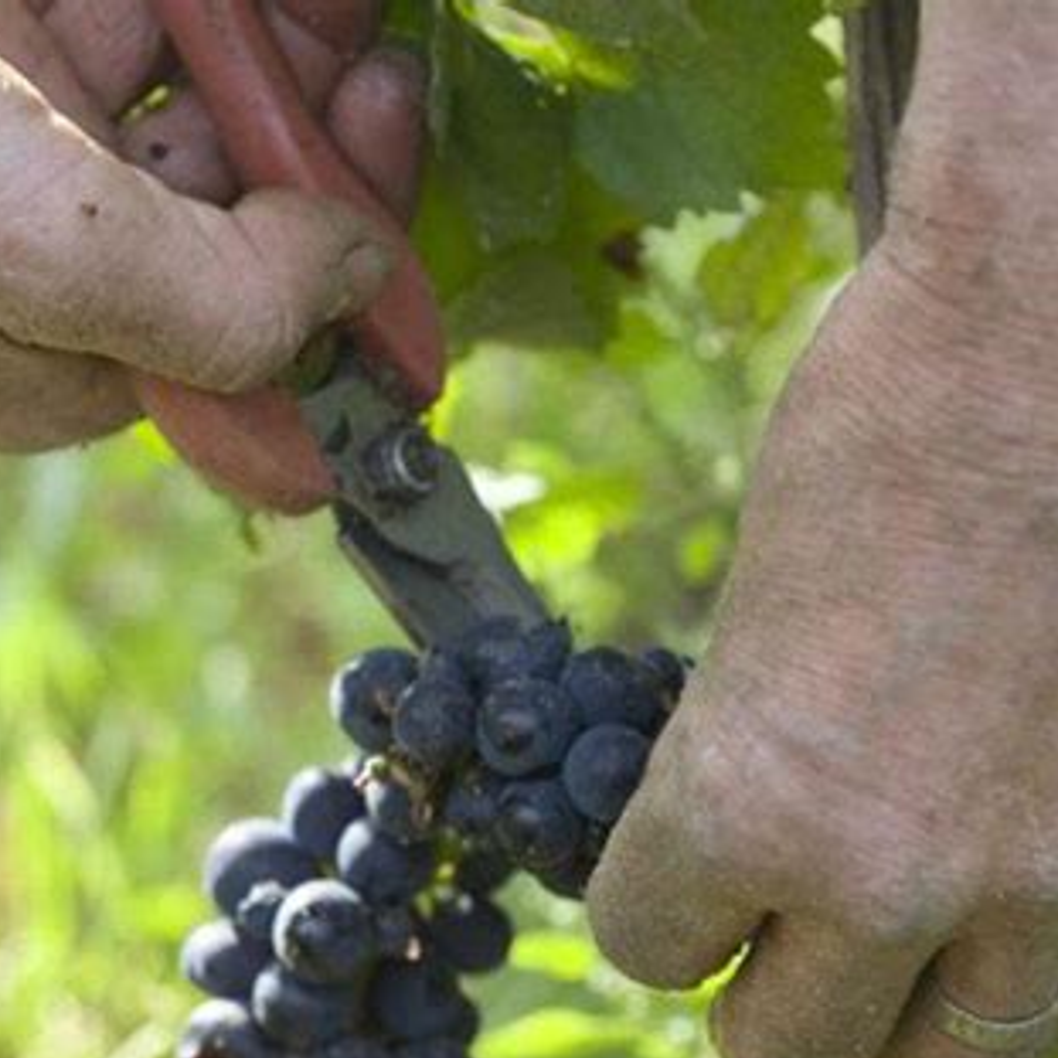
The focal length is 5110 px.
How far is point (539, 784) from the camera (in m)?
0.772
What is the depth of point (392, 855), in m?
0.833
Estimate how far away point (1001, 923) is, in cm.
72.9
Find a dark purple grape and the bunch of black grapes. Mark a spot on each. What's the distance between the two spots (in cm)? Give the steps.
Dark purple grape: pixel (437, 719), depth ~ 77.8 cm
Bunch of black grapes: pixel (375, 988), depth ~ 86.1 cm
Offset in the image plane ~ 4.5 cm
Depth offset = 86.1 - 77.8 = 8.3 cm
Distance = sqrt(offset in the image plane**2 + depth offset**2) = sqrt(4.5**2 + 8.3**2) = 9.4 cm
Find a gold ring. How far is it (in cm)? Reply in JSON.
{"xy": [995, 1029], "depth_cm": 75.0}
